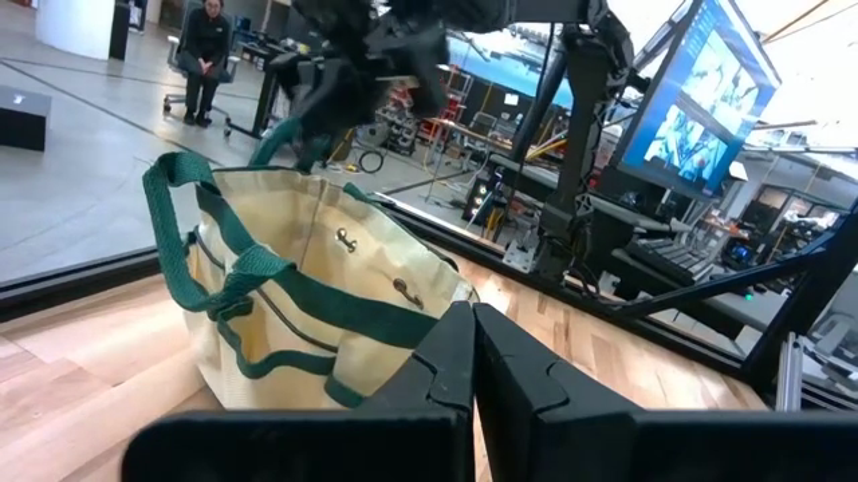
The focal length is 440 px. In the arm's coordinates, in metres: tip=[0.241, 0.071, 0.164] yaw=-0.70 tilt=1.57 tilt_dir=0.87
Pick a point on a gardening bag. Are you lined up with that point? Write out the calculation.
Gardening bag: pixel (314, 292)
Going straight down, the gripper lands: below the picture
Error right in the picture ≈ -0.050 m
Error up in the picture ≈ 0.081 m
Picture right, in the arm's axes = (cos(yaw), sin(yaw)) = (cos(-0.70), sin(-0.70)) = (0.765, -0.644)
Picture up, in the arm's axes = (-sin(yaw), cos(yaw)) = (0.644, 0.765)
Move = error right × picture right + error up × picture up = -0.050 × (0.765, -0.644) + 0.081 × (0.644, 0.765) = (0.014, 0.094) m
Target = tip + move = (0.241, 0.071) + (0.014, 0.094) = (0.255, 0.165) m
Length of the move = √(0.014² + 0.094²) = 0.095 m
Lined up (within 0.02 m)? 0.095 ≥ 0.02, so no
